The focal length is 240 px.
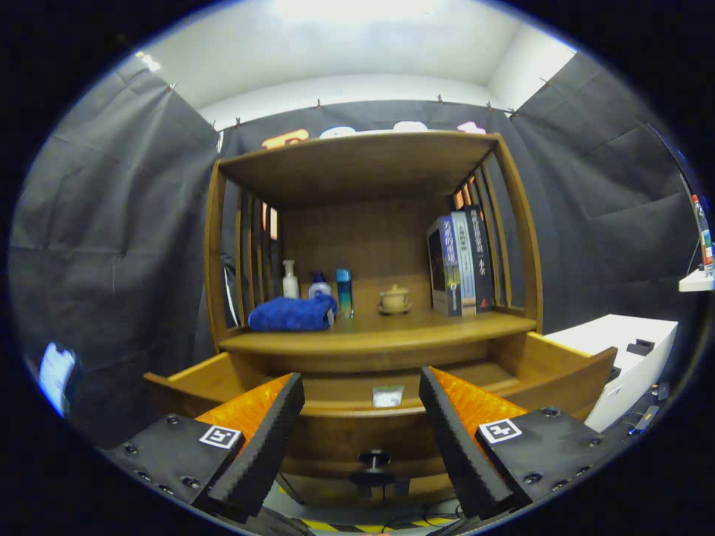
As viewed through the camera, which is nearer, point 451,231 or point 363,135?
point 363,135

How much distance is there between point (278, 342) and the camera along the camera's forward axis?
39.1 centimetres

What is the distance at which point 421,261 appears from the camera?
2.310 feet

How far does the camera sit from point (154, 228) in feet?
2.545

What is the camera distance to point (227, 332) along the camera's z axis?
410mm

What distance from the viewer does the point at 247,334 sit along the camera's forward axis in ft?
1.490

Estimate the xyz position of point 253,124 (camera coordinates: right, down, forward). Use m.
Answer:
(-0.775, -1.238, 1.397)

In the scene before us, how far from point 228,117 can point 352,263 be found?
2.099 metres

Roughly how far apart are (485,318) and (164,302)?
1133 millimetres

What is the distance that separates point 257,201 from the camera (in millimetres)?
609

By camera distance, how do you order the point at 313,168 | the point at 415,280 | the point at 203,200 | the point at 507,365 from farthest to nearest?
the point at 203,200, the point at 415,280, the point at 313,168, the point at 507,365

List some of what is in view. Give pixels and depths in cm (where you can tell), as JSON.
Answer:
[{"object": "pulled-out drawer", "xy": [354, 425]}, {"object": "folded blue towel", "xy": [291, 313], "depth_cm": 48.0}, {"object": "countertop", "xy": [391, 331], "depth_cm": 42.4}, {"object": "small lidded pot", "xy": [393, 300], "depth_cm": 60.9}]

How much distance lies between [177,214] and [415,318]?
1.187m

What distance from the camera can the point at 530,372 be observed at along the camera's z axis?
0.280 metres

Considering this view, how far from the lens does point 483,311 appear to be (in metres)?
0.477

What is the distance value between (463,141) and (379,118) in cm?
118.8

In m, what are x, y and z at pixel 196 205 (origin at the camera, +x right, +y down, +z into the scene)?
(-0.882, -0.401, 1.088)

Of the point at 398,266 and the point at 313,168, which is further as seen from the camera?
the point at 398,266
